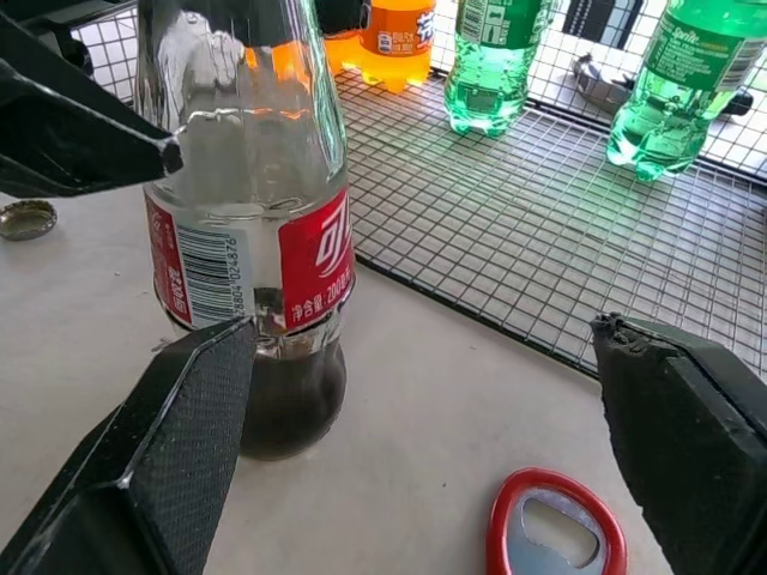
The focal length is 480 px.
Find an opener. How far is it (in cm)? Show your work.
Location: (557, 540)
Opposite edges: (489, 521), (615, 521)
Apparent span = 615 - 489 = 126 px
Physical span: about 4.4 cm
Distance = focal length * physical span / apparent span = 480 * 4.4 / 126 = 16.8 cm
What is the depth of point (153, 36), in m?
0.095
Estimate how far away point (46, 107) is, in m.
0.070
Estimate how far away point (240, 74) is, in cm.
10.0
